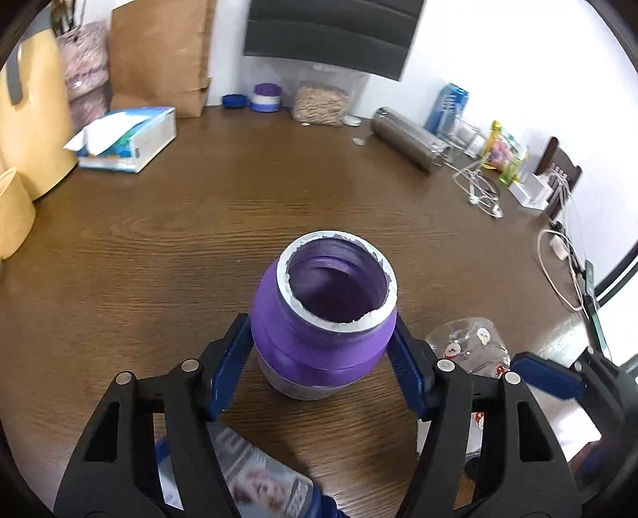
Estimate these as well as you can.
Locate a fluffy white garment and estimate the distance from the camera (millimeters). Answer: This photo doesn't show any fluffy white garment.
